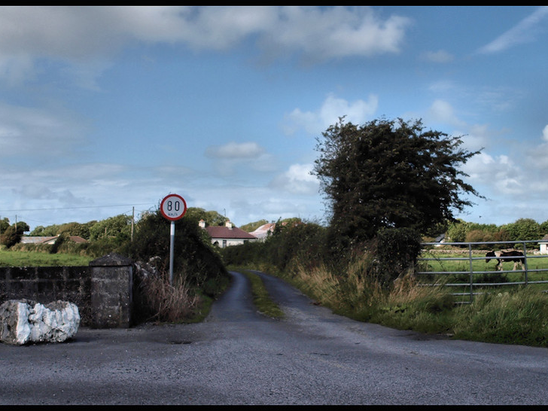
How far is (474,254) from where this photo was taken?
157 ft

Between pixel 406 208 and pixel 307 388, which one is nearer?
pixel 307 388

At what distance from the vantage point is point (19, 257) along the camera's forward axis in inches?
1943

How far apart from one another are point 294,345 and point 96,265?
449cm

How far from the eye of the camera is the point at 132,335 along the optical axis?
9470 mm

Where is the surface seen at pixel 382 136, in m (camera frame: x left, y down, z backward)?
(-4.72, -3.00, -22.64)

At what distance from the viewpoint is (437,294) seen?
1175 cm

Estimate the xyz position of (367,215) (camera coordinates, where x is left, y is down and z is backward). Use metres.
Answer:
(-3.82, 0.42, -21.16)

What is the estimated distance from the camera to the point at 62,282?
34.4 feet

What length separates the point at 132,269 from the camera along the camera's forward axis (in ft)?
36.1

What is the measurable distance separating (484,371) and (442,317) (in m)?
4.37

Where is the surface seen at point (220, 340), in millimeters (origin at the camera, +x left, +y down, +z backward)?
(879, 2249, -8746)

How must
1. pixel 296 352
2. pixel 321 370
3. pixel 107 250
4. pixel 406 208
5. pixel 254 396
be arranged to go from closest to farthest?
pixel 254 396 < pixel 321 370 < pixel 296 352 < pixel 406 208 < pixel 107 250

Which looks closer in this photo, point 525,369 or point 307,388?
point 307,388

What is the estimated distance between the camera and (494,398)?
4980 millimetres

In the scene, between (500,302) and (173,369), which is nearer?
(173,369)

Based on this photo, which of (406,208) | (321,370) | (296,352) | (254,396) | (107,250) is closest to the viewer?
(254,396)

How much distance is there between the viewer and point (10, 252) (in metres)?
59.2

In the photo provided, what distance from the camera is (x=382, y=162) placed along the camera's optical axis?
21.8m

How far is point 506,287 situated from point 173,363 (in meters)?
9.55

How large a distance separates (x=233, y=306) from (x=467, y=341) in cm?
814

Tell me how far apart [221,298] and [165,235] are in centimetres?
307

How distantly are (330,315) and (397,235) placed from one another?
8.72ft
